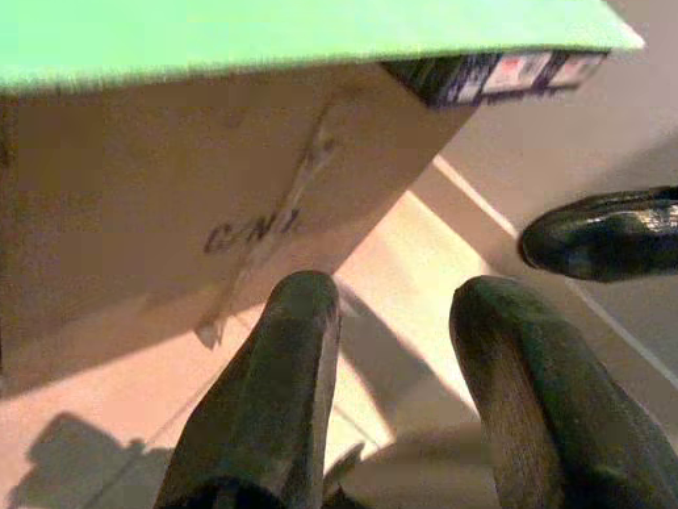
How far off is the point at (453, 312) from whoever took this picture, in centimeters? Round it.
10
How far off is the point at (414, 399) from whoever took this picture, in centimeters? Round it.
89
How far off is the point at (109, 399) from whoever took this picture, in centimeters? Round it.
66
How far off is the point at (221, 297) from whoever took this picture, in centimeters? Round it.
67
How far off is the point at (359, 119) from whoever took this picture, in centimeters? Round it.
42
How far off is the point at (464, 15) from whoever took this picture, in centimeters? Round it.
31
